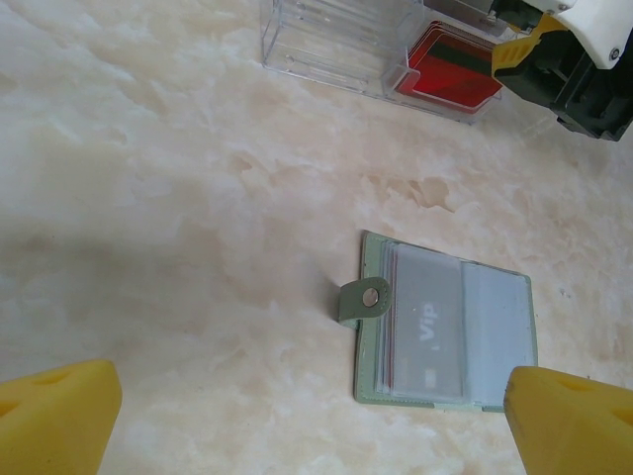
Looking at the frame, which way is the box located at x=336, y=45 from the silver credit card marked VIP, up or down?

Up.

Give the horizontal direction the silver credit card marked VIP has to move in to be centred in the image.

Left.

